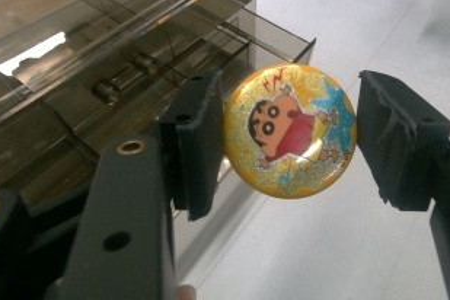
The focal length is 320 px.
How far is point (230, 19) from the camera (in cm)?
22.9
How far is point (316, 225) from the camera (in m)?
0.210
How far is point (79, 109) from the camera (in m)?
0.155
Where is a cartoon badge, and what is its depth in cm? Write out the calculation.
Pixel: (290, 131)
Endpoints: (290, 64), (290, 197)
Apparent size = 197 - 64 = 133 px
Actual size ~ 3.9 cm
Depth = focal length * actual size / apparent size = 320 * 3.9 / 133 = 9.4 cm
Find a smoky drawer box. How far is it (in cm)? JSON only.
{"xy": [98, 60], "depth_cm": 14.9}
